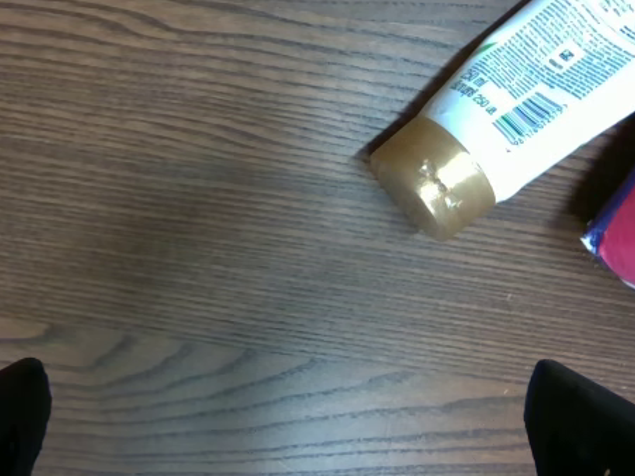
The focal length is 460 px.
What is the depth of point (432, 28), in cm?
20.6
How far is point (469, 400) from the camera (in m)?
0.234
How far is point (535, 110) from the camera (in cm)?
17.0
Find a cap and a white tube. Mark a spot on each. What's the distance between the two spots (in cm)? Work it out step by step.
Cap: pixel (430, 175), depth ≈ 17.0 cm
White tube: pixel (621, 27), depth ≈ 17.1 cm
Gap across the image ≈ 9.2 cm
Depth gap = 17.1 − 17.0 = 0.1 cm
Straight-line distance = √(gap across the image² + depth gap²) = √(9.2² + 0.1²) = 9.2 cm
